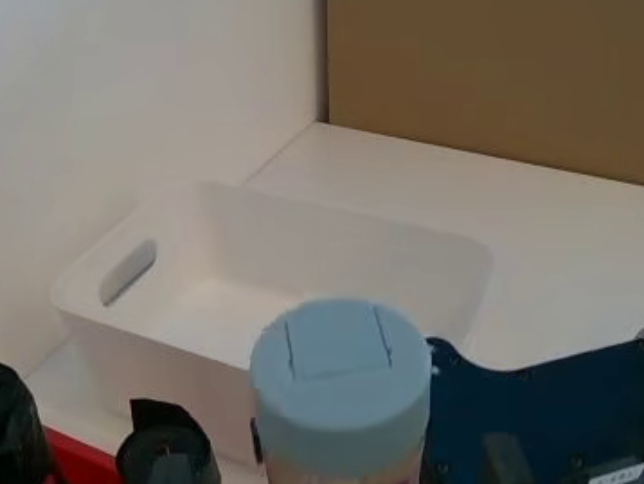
To fit around the pale blue-grey cap at <342, 369>, the fingers should spread 4.4 centimeters.
By my estimate, the white box at <166, 306> is 66.1 centimeters from the camera.
